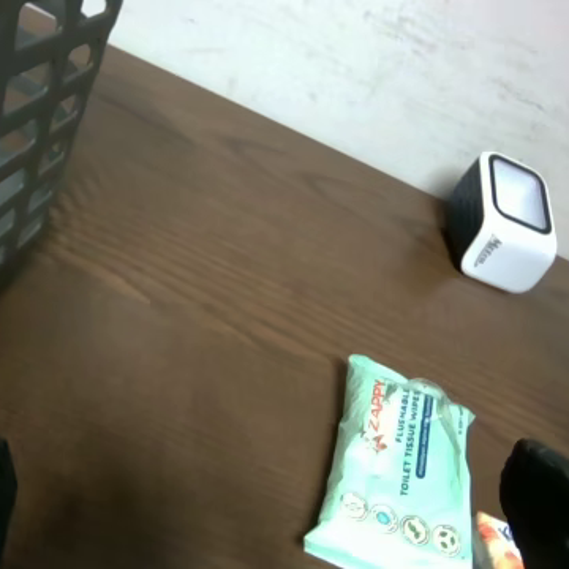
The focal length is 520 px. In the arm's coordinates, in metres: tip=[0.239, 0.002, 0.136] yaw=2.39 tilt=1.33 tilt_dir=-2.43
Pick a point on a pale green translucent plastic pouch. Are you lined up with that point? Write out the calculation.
Pale green translucent plastic pouch: at (394, 520)
Where the gripper would land if it went straight down: below the picture
Gap right in the picture ≈ 0.129 m
Gap up in the picture ≈ 0.064 m
Picture right, in the arm's axes = (cos(yaw), sin(yaw)) = (cos(2.39), sin(2.39)) = (-0.731, 0.683)
Picture up, in the arm's axes = (-sin(yaw), cos(yaw)) = (-0.683, -0.731)
Move = gap right × picture right + gap up × picture up = 0.129 × (-0.731, 0.683) + 0.064 × (-0.683, -0.731) = (-0.138, 0.041) m
New position = tip + move = (0.239, 0.002) + (-0.138, 0.041) = (0.101, 0.043) m
Length of the move = √((-0.138)² + 0.041²) = 0.144 m
Lined up (within 0.02 m)? 0.144 ≥ 0.02, so no
